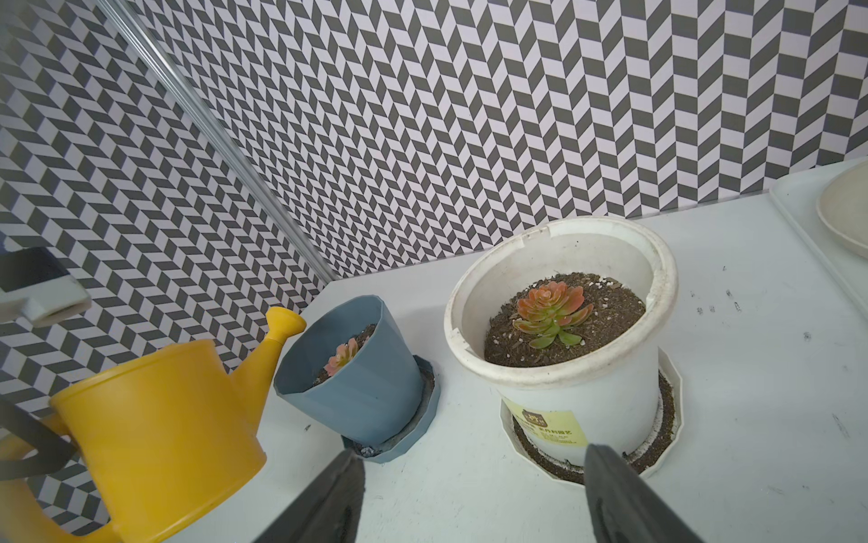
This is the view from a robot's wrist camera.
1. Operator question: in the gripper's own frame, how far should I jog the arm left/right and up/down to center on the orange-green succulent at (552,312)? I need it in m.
Right: 0.078 metres, down: 0.040 metres.
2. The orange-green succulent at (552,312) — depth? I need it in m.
0.242 metres.
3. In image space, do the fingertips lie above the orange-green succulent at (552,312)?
No.
